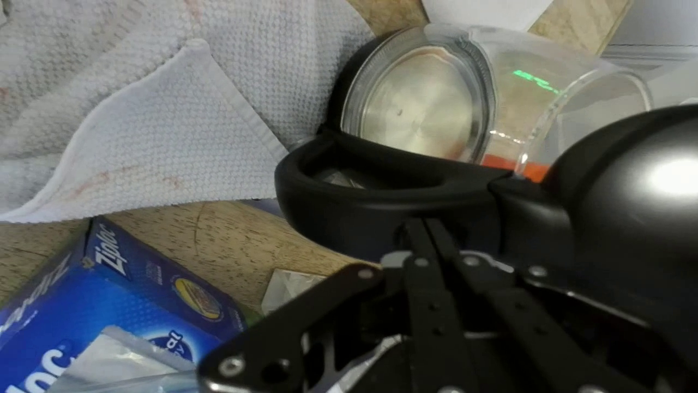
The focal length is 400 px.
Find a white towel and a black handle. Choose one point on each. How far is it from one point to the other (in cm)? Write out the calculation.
White towel: pixel (214, 70), depth ≈ 24.5 cm
Black handle: pixel (350, 217), depth ≈ 18.1 cm
Difference across the image ≈ 12.1 cm
Depth difference = 24.5 - 18.1 = 6.4 cm
Distance = sqrt(difference across the image^2 + depth difference^2) = sqrt(12.1^2 + 6.4^2) = 13.7 cm
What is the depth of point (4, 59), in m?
0.20
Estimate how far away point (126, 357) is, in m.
0.24
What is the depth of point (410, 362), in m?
0.09
